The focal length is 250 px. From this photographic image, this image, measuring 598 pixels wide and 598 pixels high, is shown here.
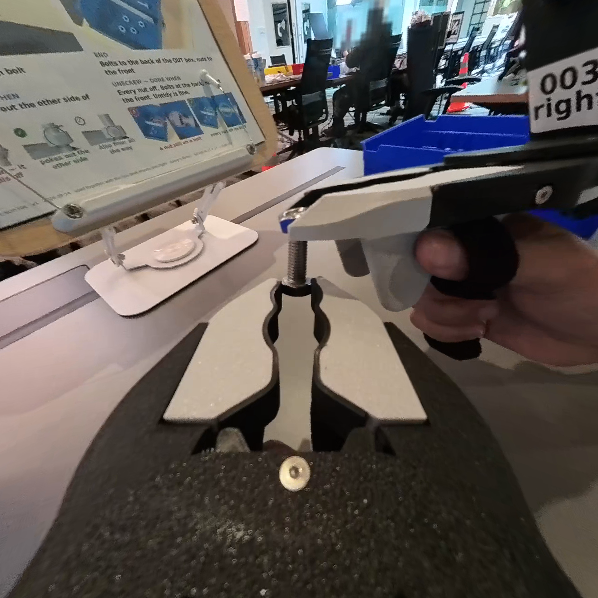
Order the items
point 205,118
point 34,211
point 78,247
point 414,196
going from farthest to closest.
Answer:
point 78,247
point 205,118
point 34,211
point 414,196

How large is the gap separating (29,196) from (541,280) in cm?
34.0

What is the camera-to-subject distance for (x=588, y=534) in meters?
0.138

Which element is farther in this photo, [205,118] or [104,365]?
[205,118]

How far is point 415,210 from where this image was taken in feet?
0.306

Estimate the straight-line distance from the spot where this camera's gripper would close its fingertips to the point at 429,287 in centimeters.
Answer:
8.0

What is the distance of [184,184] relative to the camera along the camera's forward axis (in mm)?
258

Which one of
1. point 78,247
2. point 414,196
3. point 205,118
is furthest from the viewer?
point 78,247

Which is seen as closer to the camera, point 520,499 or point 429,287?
point 520,499

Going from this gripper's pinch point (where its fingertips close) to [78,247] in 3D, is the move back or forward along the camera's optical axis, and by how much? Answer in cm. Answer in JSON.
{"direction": "forward", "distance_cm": 137.8}

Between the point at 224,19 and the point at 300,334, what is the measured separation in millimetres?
386

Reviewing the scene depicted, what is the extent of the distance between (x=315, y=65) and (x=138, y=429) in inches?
126.21

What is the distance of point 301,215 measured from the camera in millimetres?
113

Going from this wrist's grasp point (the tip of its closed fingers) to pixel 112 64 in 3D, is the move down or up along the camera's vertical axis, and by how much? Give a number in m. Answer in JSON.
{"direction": "up", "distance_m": 0.206}

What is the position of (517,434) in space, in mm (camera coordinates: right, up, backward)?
(153, -95, -175)

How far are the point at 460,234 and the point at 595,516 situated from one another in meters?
0.187

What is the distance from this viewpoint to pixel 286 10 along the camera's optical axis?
4558 millimetres

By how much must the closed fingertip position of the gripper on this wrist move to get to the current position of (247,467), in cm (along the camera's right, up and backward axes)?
(-0.9, -4.3, 9.4)

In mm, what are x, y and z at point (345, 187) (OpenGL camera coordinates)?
(24, 57, -128)

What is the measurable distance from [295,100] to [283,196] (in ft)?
10.152

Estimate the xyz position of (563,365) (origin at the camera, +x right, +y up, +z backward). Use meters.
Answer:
(0.158, -0.040, -0.149)

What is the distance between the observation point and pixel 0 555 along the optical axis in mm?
155

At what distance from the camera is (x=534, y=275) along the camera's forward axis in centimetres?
11.3

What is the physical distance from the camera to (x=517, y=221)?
0.389 feet

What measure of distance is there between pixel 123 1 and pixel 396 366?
394 mm

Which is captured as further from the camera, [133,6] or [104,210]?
[133,6]

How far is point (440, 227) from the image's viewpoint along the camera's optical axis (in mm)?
104
